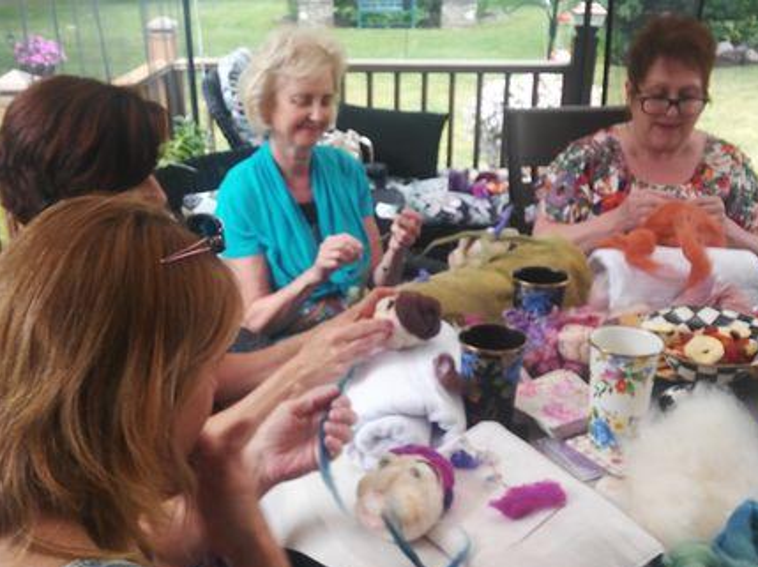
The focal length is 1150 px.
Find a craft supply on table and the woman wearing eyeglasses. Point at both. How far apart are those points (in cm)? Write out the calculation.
Craft supply on table: pixel (695, 467), depth ≈ 134.8 cm
Woman wearing eyeglasses: pixel (656, 152), depth ≈ 242.5 cm
Gap in the image plane ≈ 55.2 cm
Depth gap = 242.5 - 134.8 = 107.7 cm
Total distance = sqrt(gap in the image plane^2 + depth gap^2) = sqrt(55.2^2 + 107.7^2) = 121.0 cm
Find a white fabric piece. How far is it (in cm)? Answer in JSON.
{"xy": [668, 278], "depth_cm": 185.8}
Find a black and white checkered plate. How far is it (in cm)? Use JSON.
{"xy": [721, 322], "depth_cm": 168.9}
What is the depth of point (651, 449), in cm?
138.3
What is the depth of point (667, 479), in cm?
134.3
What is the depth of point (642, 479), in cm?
135.6
